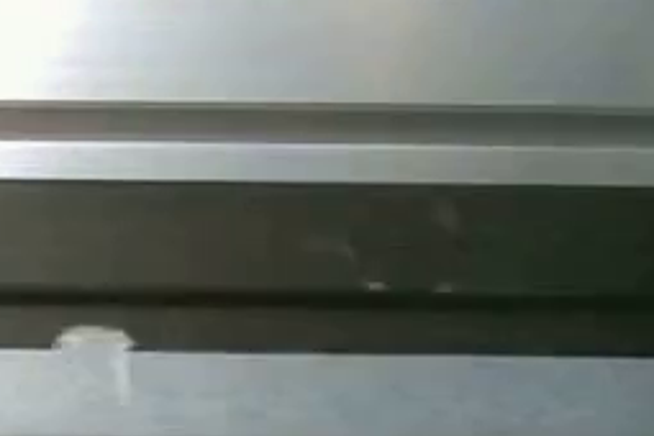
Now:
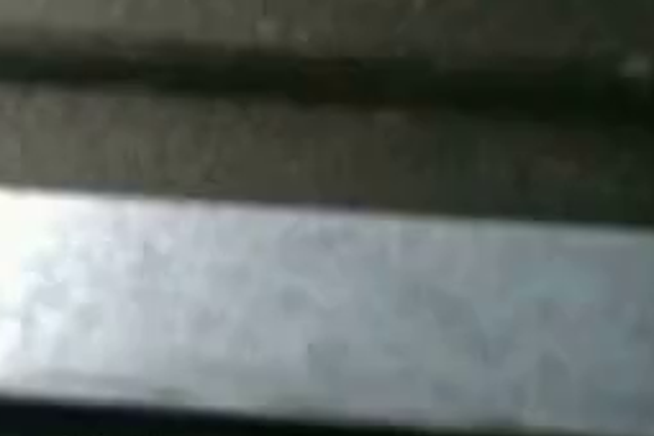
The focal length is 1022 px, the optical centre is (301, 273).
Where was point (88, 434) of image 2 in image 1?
out of view
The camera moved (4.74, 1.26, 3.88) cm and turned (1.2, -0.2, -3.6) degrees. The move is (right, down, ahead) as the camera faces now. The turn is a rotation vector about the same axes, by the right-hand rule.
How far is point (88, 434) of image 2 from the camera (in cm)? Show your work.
Same point in image 1: out of view, so can't triangulate
Estimated depth ≈ 17.8 cm
